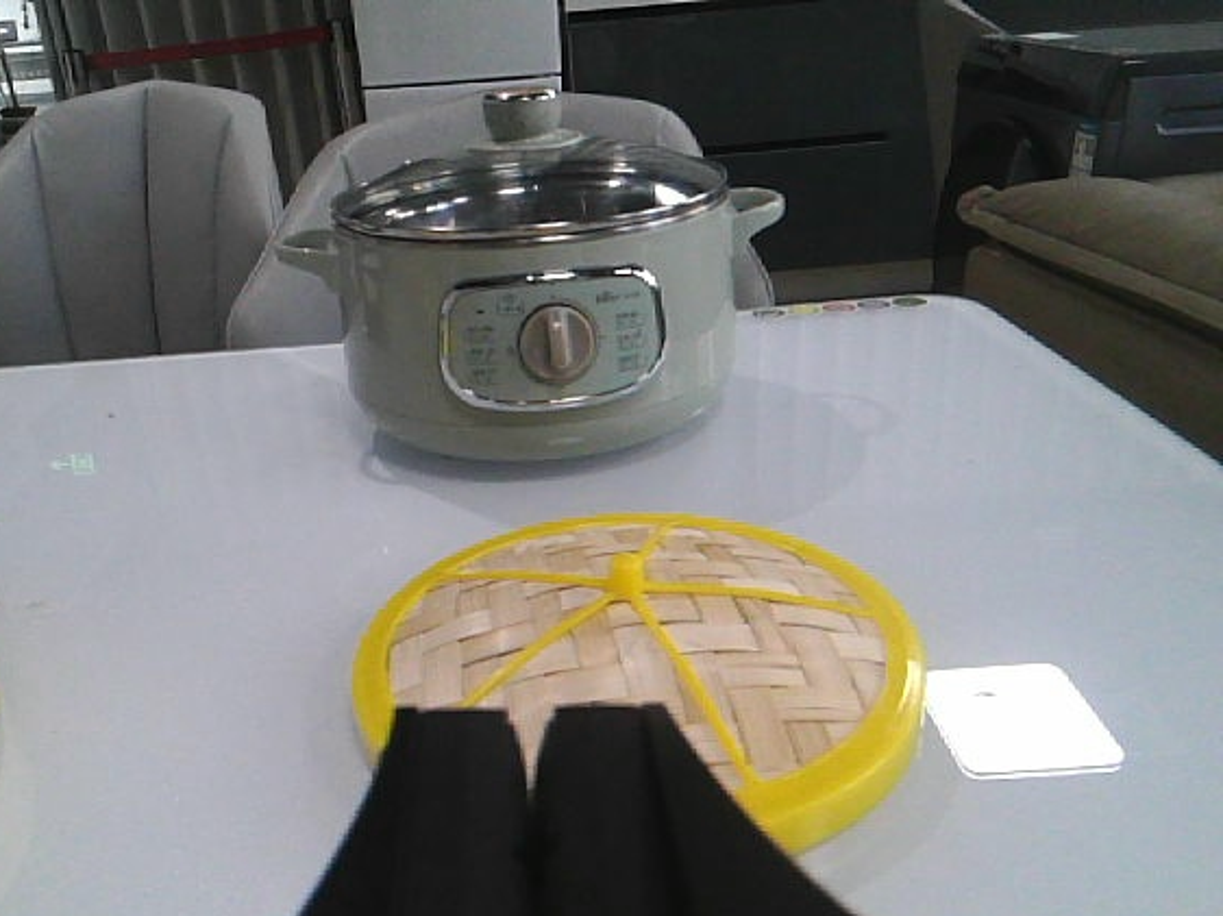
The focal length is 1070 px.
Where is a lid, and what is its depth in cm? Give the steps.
Position in the image: (640, 651)
Edges: (387, 604), (920, 722)
Apparent size = √((920 - 387)² + (722 - 604)²) = 546 px
Actual size ≈ 21.9 cm
Depth = focal length · actual size / apparent size = 1070 · 21.9 / 546 = 42.9 cm
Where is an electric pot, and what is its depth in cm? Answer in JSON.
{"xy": [534, 303], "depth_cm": 55.8}
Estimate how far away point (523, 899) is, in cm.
8.6
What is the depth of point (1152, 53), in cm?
165.6
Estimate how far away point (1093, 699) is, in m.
0.408
